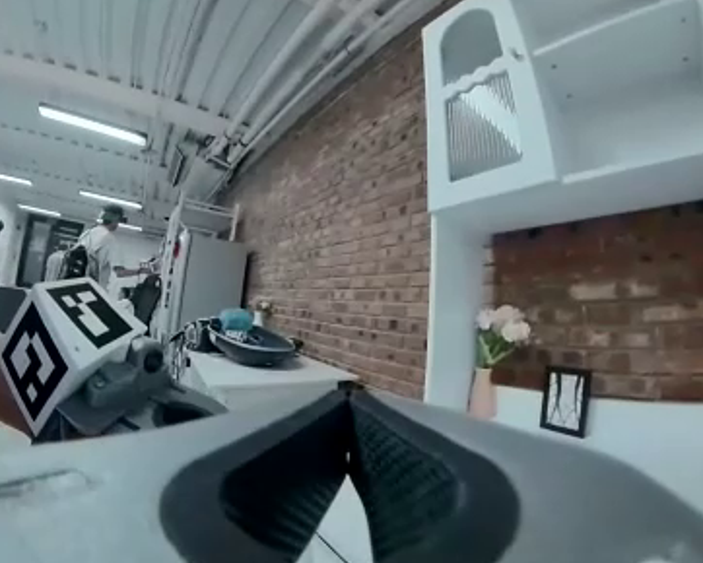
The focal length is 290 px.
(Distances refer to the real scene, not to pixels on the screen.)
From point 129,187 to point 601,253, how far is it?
20.505ft

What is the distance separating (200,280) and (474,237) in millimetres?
2250

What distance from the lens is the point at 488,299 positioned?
34.02 inches

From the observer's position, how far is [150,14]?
147.1cm

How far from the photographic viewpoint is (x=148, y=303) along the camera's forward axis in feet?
9.88

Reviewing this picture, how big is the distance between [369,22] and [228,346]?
195.6cm

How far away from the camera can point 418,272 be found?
1.16 metres

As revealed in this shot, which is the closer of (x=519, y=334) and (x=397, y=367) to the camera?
(x=519, y=334)

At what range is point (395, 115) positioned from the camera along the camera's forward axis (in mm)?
1340

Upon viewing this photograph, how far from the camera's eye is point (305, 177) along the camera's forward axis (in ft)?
6.64

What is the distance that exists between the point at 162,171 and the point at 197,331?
4.05m

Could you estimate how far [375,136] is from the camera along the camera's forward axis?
1.45 meters

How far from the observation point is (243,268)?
2616mm

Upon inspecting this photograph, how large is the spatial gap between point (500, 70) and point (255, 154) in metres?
3.12

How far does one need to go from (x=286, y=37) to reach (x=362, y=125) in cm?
119.2

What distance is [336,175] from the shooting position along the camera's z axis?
1.71 meters

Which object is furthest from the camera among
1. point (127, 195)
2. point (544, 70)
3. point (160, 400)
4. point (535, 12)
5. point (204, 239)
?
point (127, 195)

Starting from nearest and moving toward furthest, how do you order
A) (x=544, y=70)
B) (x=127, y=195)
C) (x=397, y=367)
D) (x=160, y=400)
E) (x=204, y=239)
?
(x=160, y=400)
(x=544, y=70)
(x=397, y=367)
(x=204, y=239)
(x=127, y=195)

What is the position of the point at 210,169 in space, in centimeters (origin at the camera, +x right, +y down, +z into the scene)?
(-194.6, -149.1, 359.4)

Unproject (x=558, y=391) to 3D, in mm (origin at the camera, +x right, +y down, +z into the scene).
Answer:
(489, 276, 611)

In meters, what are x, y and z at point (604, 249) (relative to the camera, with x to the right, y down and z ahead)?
(0.665, -0.063, 0.628)

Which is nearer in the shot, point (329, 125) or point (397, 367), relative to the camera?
point (397, 367)
